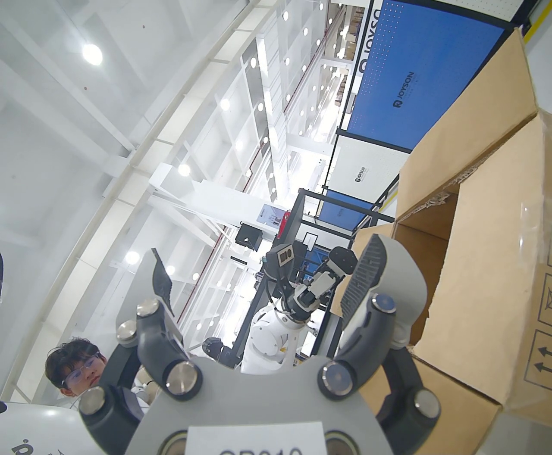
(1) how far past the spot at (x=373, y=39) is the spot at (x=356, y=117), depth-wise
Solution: 33.4 in
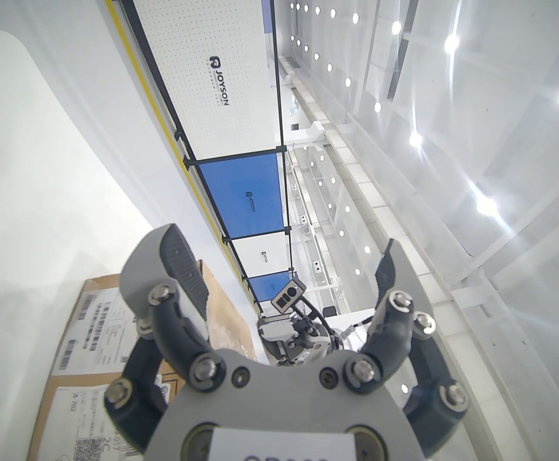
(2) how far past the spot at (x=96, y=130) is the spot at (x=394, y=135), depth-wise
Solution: 141.7 in
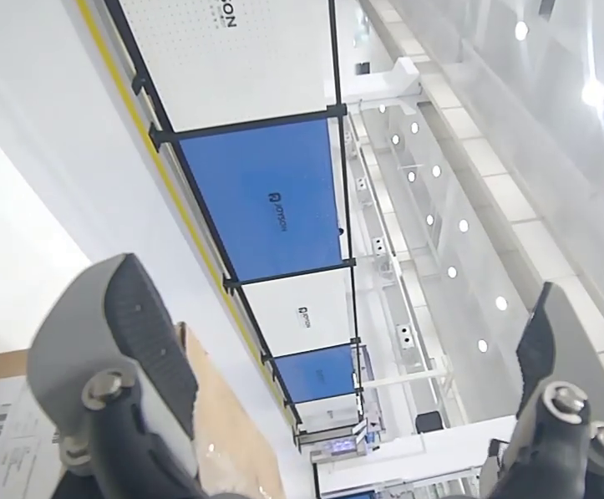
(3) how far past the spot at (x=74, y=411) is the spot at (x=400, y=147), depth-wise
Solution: 282.8 in
